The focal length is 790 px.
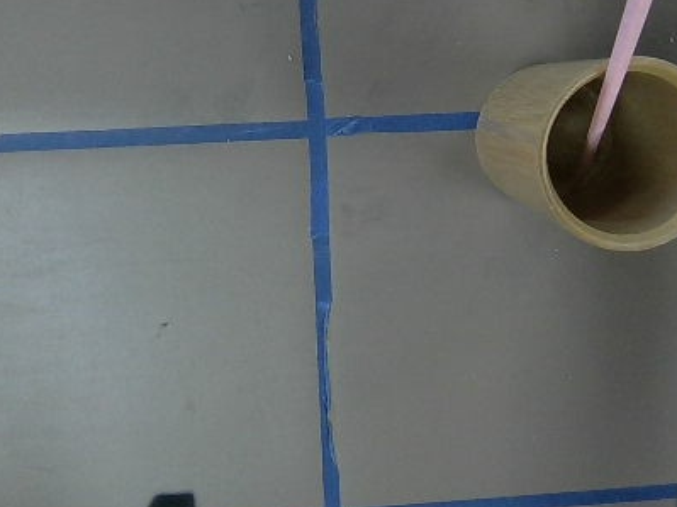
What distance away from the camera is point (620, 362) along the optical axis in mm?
481

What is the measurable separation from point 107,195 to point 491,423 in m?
0.266

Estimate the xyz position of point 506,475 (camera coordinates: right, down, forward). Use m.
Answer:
(0.105, 0.139, 0.495)

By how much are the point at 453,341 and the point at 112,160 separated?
0.737 feet

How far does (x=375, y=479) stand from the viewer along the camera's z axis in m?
0.493

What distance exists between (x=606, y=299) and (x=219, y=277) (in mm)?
232

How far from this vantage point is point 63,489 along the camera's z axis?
1.605 feet

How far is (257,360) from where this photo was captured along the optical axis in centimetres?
47.5

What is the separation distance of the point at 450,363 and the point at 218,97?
8.20 inches

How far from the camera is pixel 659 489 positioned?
1.641ft

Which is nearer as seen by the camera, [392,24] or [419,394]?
[392,24]

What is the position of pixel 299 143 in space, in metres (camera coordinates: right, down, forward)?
(-0.022, -0.063, 0.448)

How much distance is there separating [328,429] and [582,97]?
0.245 m

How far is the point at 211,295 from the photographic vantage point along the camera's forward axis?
18.35 inches

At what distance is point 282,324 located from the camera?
47.1cm

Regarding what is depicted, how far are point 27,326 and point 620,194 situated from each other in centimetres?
34.0

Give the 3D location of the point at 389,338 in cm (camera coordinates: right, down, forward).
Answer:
(3.1, 5.1, 47.4)

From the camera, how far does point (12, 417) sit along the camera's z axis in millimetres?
479

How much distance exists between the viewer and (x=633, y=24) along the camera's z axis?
276 mm

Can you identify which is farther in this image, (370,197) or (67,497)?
(67,497)

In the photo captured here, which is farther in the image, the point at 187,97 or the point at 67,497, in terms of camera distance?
the point at 67,497
